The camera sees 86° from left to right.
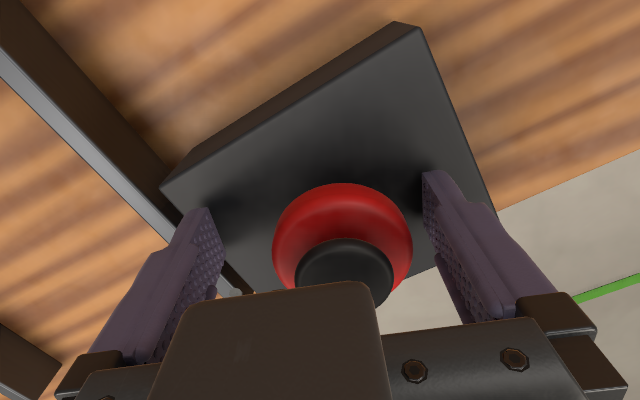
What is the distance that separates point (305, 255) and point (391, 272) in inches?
1.20

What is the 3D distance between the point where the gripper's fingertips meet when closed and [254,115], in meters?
0.058

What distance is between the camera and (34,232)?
23.1 centimetres

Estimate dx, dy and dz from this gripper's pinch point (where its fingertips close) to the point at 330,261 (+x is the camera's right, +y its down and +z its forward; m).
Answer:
(0.005, 0.014, -0.042)

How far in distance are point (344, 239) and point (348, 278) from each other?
0.049ft

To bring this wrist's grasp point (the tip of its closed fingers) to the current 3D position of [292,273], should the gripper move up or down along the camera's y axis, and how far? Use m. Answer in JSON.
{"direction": "down", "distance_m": 0.022}

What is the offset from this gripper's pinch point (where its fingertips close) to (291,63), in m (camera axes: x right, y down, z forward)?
(-0.014, -0.077, 0.019)

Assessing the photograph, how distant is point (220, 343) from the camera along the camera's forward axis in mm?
49

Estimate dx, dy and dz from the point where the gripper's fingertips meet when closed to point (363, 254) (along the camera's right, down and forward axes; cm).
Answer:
(1.6, 1.1, -4.3)

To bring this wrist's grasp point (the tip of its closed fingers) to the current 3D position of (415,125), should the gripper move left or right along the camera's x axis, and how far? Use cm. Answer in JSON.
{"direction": "right", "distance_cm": 4.0}

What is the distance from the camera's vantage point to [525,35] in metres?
0.170

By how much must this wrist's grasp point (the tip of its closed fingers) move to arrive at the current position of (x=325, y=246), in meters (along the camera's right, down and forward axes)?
(0.003, 0.008, -0.043)

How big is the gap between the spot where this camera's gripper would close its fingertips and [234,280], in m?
0.085

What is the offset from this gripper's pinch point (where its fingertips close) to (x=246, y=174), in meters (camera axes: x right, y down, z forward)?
(-0.032, -0.019, -0.005)

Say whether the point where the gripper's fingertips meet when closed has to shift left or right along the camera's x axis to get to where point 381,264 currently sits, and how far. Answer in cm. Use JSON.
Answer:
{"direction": "right", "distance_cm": 2.2}

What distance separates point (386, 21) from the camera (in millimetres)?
168

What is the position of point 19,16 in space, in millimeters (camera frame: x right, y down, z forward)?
(-138, -84, 158)

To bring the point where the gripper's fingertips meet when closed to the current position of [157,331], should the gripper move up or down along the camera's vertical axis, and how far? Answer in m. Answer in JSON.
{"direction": "down", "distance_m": 0.030}

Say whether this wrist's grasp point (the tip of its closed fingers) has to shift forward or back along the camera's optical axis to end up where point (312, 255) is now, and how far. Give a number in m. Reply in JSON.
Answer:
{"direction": "back", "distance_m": 0.042}

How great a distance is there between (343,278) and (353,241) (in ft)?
0.048
